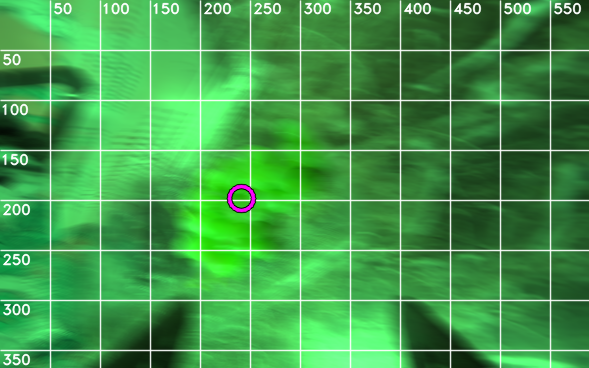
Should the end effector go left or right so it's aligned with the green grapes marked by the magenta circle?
Left

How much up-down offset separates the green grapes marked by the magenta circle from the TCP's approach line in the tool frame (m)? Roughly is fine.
Up by 0.01 m

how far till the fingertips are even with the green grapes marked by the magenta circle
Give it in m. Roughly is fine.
About 0.08 m

